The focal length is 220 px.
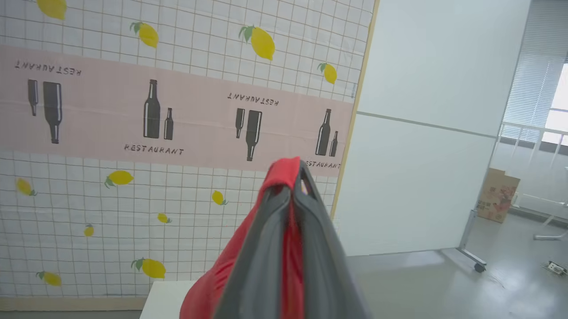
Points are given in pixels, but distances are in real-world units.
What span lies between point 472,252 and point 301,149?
1732 millimetres

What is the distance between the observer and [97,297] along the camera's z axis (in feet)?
2.46

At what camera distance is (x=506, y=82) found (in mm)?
1268

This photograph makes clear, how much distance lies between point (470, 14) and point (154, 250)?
72.49 inches

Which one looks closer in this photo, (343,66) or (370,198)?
(343,66)

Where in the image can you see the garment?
(288,248)

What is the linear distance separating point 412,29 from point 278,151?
90.1 centimetres

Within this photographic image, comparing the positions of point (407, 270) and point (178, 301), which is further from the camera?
point (407, 270)

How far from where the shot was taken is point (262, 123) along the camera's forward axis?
0.76 m

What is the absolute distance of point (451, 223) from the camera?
4.610 ft

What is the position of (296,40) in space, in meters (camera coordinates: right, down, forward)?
(0.043, -0.368, 0.721)

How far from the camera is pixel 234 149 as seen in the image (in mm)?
752

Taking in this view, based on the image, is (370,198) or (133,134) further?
(370,198)

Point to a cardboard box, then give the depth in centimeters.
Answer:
(497, 195), 227.2 centimeters

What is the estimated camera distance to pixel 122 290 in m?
0.77

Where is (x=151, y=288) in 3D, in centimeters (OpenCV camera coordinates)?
(-48.0, 50.5, 76.7)

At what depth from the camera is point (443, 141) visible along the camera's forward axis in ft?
4.02

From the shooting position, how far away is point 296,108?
0.78 m

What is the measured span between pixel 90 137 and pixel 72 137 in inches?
1.91
